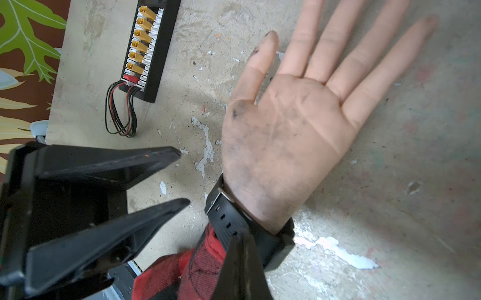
Please check if the fingers are aligned to the black watch at pixel (226, 215) within 0.02 meters. Write 1 for yes and 0 for no. Answer: 1
How far forward along the tool axis does the black watch at pixel (226, 215) sit relative to the gripper's fingertips? Answer: around 0.022 meters
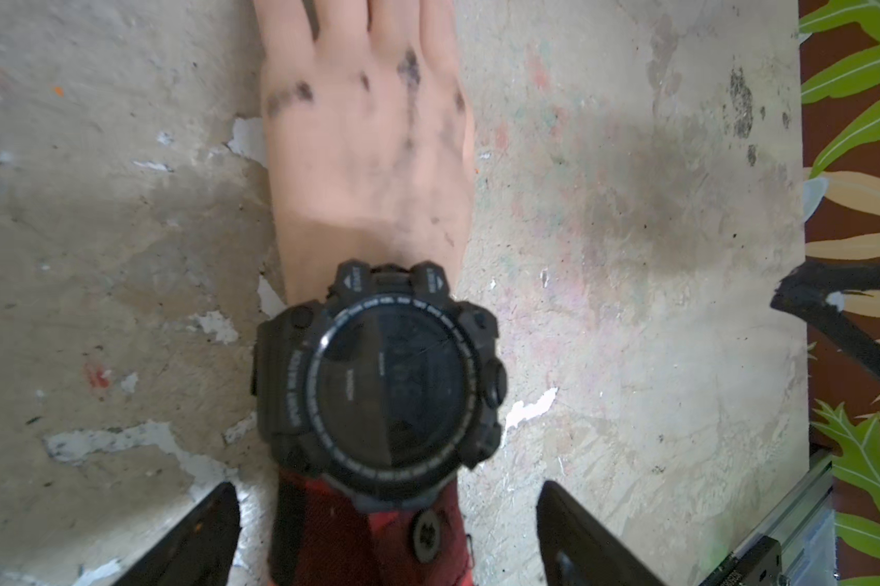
Please check if the fingers are aligned to the watch at pixel (383, 382) within 0.023 meters. Write 1 for yes and 0 for no. Answer: 0
